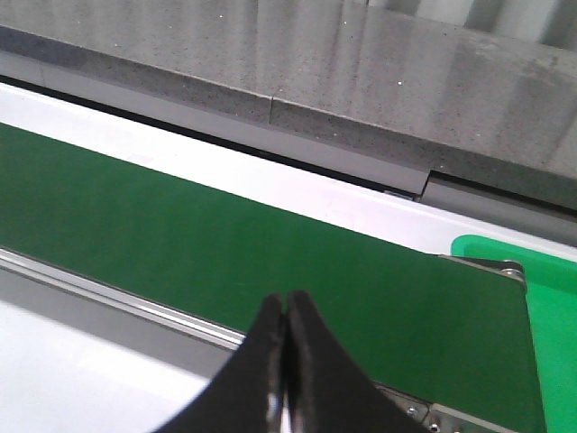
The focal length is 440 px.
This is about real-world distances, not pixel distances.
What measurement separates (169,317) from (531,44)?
39.13 inches

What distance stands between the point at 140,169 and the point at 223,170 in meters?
0.151

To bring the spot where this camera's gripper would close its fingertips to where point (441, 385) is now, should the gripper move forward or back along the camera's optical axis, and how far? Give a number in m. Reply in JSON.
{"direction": "forward", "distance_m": 0.190}

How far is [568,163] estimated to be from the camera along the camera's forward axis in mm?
541

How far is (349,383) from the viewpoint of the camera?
70mm

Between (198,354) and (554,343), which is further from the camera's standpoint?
(554,343)

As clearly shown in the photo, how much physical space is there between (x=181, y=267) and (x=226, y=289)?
43 mm

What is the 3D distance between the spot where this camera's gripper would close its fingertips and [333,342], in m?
0.034

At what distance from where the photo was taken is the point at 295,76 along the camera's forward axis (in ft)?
2.093

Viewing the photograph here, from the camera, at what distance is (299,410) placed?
6.9 centimetres

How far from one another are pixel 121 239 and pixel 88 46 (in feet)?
1.206

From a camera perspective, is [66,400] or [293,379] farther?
[66,400]

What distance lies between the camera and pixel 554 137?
1.955 feet

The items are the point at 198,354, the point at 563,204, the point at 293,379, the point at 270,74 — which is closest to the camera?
the point at 293,379

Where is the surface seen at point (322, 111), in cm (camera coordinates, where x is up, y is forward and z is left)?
(12.0, 56.2, -4.7)

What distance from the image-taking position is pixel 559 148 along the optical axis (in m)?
0.572

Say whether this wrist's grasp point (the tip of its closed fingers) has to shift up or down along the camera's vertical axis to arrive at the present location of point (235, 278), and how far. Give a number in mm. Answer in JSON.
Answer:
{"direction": "down", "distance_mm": 26}

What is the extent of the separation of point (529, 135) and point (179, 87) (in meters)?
0.469

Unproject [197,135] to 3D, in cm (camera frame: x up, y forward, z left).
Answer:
(10.3, 65.0, 12.8)

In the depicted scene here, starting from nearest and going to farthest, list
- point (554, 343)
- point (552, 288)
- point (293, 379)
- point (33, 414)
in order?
point (293, 379) < point (33, 414) < point (554, 343) < point (552, 288)

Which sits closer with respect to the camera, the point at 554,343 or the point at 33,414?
the point at 33,414

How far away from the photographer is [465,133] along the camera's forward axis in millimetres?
570

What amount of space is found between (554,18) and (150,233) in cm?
98.7

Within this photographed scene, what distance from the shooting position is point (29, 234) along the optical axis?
368mm

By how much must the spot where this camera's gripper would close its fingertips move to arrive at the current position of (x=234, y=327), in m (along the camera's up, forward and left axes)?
(-0.055, 0.205, 0.040)

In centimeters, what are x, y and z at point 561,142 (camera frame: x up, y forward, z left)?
(8.2, 58.6, -36.0)

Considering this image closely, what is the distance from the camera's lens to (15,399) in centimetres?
32.5
